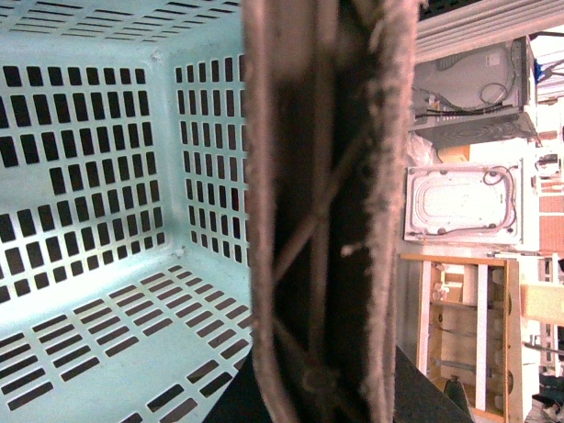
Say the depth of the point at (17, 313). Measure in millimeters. 282
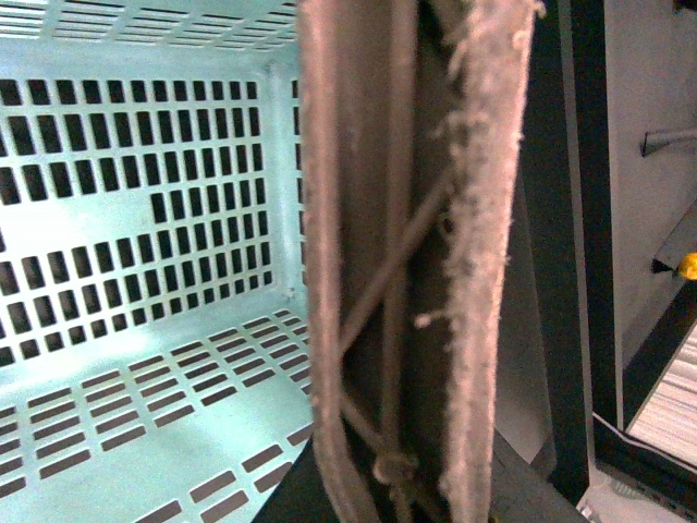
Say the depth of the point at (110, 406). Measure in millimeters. 291
